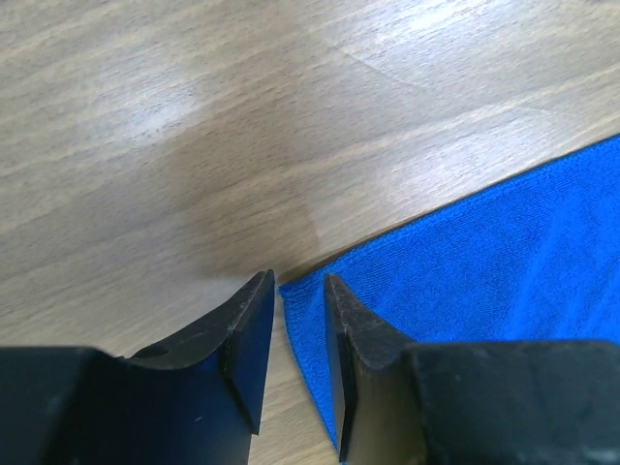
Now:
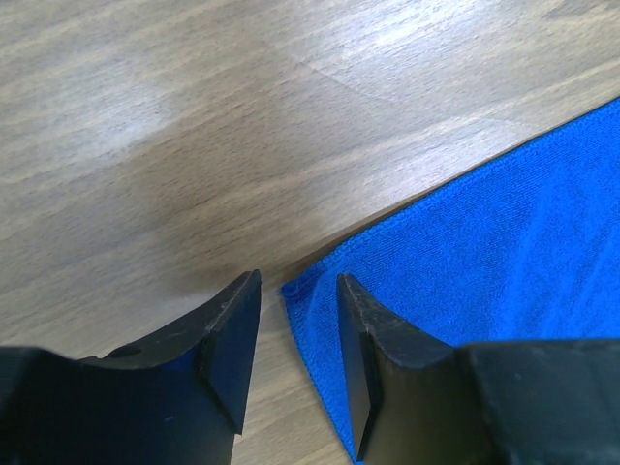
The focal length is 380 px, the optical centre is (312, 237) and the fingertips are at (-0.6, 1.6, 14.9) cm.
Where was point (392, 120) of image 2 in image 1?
[424, 107]
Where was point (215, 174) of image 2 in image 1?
[245, 157]
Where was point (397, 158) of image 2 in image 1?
[427, 146]
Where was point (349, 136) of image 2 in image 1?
[379, 122]
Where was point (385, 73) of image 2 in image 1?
[418, 58]
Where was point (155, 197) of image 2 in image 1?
[187, 178]
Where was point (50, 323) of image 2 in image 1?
[85, 296]
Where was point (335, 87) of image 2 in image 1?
[367, 72]
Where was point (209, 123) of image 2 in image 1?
[241, 106]
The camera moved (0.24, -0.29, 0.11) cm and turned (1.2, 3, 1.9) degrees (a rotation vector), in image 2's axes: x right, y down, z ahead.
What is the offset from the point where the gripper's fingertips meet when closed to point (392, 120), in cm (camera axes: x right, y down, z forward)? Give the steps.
In image 1: (424, 107)
Lens distortion: small
Without the rotation = (424, 107) rotated by (-1.2, -3, -1.9) degrees = (398, 114)
Shift in x = 398 - 392 = 6 px, too small to triangulate
Depth by eye ~ 15.3 cm
Right of the camera = (x - centre x) * depth / focal length = (392 - 312) * 15.3 / 380 = 3.2 cm
Down from the camera = (y - centre y) * depth / focal length = (120 - 237) * 15.3 / 380 = -4.7 cm
From the fingertips = (right, down, depth) - fingertips = (3.2, -4.7, 15.3) - (-0.6, 1.6, 14.9) = (3.8, -6.3, 0.4) cm
Is that point where the fingertips would close? no
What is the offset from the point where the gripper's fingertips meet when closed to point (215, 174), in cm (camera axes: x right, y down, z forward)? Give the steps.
In image 1: (245, 157)
Lens distortion: small
Without the rotation = (245, 157) rotated by (-1.2, -3, -1.9) degrees = (222, 167)
Shift in x = 222 - 215 = 7 px, too small to triangulate
Depth by eye ~ 14.3 cm
Right of the camera = (x - centre x) * depth / focal length = (215 - 312) * 14.3 / 380 = -3.7 cm
Down from the camera = (y - centre y) * depth / focal length = (174 - 237) * 14.3 / 380 = -2.4 cm
From the fingertips = (right, down, depth) - fingertips = (-3.7, -2.4, 14.3) - (-0.6, 1.6, 14.9) = (-3.1, -4.0, -0.6) cm
Is that point where the fingertips would close? no
